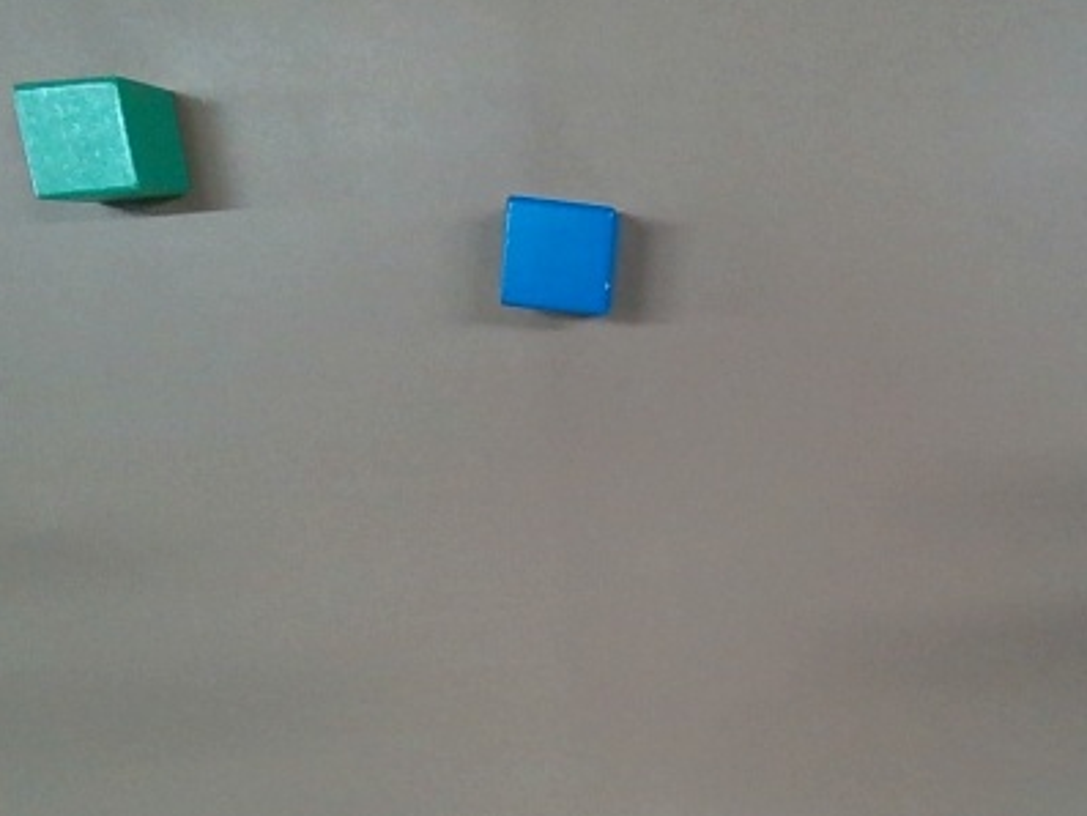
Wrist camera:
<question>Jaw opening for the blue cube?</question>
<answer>0.052 m</answer>
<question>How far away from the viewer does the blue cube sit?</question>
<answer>0.484 m</answer>
